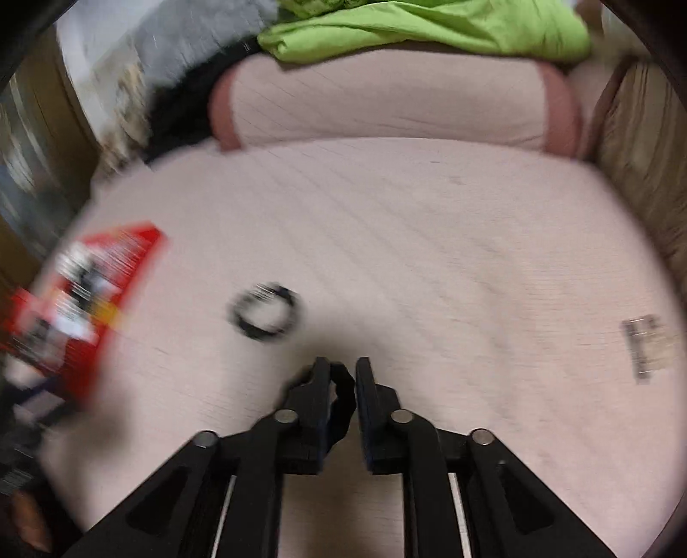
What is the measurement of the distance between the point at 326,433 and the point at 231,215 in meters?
0.303

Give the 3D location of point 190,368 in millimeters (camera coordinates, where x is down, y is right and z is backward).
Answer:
(60, -123, -188)

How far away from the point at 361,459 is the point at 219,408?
10.6 centimetres

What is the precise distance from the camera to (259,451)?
6.1cm

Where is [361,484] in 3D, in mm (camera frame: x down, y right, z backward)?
(110, 13, -126)

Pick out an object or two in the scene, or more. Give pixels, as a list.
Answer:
- black hair tie (341, 399)

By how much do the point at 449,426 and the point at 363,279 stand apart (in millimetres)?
130

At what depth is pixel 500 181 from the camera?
27.4cm

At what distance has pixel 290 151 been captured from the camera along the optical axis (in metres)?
0.402

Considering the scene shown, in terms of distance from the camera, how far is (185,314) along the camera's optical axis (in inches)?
8.78

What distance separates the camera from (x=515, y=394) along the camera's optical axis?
137 mm

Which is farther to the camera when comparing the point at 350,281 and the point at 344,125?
the point at 344,125

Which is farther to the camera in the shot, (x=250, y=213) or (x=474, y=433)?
(x=250, y=213)

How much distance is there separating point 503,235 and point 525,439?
186mm

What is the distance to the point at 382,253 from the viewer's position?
0.750 ft

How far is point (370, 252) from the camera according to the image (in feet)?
0.759

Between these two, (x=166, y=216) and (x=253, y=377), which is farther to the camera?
(x=166, y=216)

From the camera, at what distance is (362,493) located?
0.400ft
